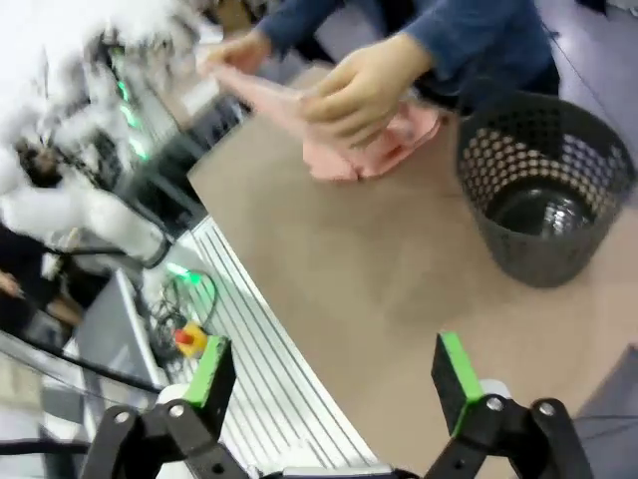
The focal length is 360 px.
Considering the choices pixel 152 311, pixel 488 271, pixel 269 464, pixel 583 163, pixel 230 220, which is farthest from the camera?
pixel 152 311

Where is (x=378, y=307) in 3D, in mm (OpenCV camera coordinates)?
(101, 108, 620)

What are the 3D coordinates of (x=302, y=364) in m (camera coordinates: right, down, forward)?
(-0.040, 0.267, 0.787)

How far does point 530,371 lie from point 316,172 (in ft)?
2.079

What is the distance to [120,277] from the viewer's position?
121.0cm

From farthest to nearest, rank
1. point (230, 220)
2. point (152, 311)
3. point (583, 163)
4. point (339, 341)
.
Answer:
1. point (152, 311)
2. point (230, 220)
3. point (339, 341)
4. point (583, 163)

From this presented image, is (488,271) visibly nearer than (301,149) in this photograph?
Yes

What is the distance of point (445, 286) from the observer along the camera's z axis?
0.582m

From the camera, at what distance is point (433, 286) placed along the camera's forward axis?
0.591 metres

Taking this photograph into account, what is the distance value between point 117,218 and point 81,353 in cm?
67.1

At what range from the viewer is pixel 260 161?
991 millimetres

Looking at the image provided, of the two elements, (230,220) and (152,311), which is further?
(152,311)

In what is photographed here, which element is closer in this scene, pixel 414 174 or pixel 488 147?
pixel 488 147

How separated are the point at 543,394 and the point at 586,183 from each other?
13.27 inches

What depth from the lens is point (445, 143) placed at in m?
0.725

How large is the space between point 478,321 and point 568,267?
0.561ft

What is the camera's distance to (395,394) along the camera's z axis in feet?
1.745

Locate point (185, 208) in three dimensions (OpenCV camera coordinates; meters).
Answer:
(-0.898, -0.254, 2.299)

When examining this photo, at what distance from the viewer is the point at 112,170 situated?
2.063m

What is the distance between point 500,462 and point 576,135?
493mm

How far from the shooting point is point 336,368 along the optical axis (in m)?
0.598

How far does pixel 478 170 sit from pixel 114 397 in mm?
1157

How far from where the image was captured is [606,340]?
0.410 m
